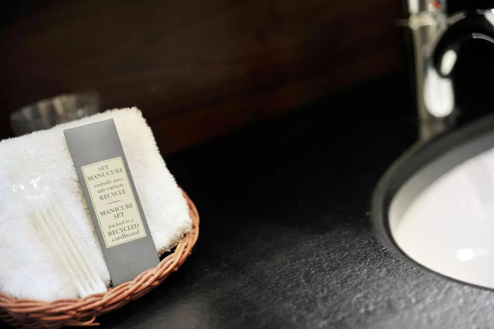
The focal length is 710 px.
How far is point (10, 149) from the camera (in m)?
0.434
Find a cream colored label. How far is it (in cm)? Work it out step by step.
Location: (114, 202)
Edges: (100, 161), (127, 241)
Size in pixels = sqrt((127 - 100)^2 + (241 - 161)^2) = 84 px
Actual size ≈ 5.3 cm
Depth = focal length * actual size / size in pixels = 710 * 5.3 / 84 = 44.8 cm
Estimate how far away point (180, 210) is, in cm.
46.9
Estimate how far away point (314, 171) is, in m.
0.594
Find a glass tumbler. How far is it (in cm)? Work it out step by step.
Location: (54, 112)
Edges: (10, 124), (99, 98)
Size in pixels = sqrt((99 - 10)^2 + (124 - 98)^2) = 93 px
Actual size ≈ 7.4 cm
Depth = focal length * actual size / size in pixels = 710 * 7.4 / 93 = 56.5 cm
